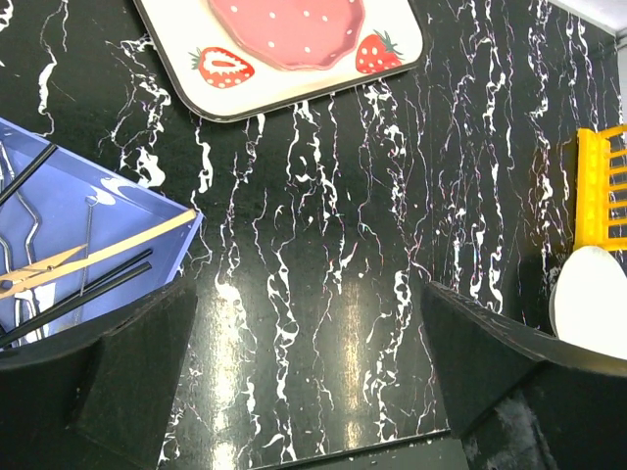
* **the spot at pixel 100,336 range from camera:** 8.4 centimeters
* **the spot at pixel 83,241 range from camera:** 33.0 centimeters
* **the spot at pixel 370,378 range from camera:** 44.6 centimeters
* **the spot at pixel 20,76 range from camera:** 32.5 centimeters
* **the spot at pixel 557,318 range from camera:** 54.4 centimeters
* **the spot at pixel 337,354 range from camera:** 43.0 centimeters
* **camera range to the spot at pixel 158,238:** 35.6 centimeters
